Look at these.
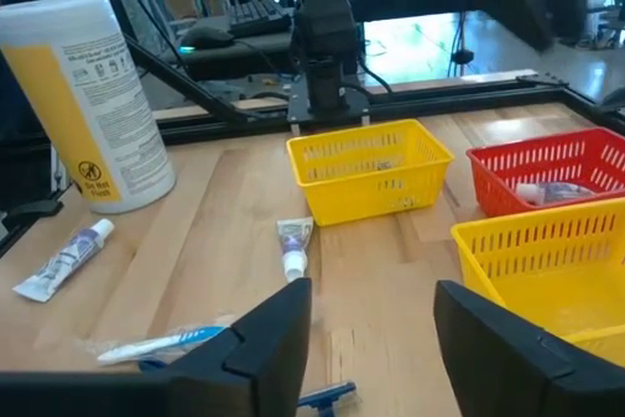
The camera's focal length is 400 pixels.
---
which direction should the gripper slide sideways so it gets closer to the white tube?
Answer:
left
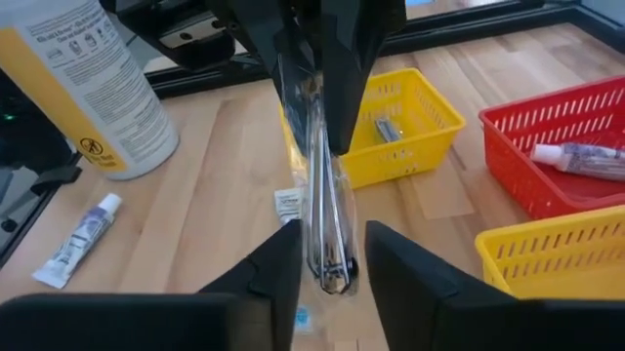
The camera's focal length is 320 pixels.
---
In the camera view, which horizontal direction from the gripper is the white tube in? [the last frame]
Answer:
left
